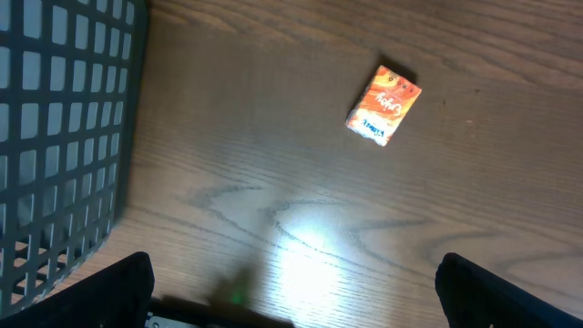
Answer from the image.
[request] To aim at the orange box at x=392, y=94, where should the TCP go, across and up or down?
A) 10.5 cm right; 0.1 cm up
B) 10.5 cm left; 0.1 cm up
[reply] A)
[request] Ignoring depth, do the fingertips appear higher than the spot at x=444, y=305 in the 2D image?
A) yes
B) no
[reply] A)
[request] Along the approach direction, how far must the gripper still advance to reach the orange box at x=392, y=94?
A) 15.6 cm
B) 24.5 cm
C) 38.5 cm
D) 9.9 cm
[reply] B)
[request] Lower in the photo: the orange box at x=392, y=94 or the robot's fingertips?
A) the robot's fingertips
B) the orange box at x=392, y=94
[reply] A)
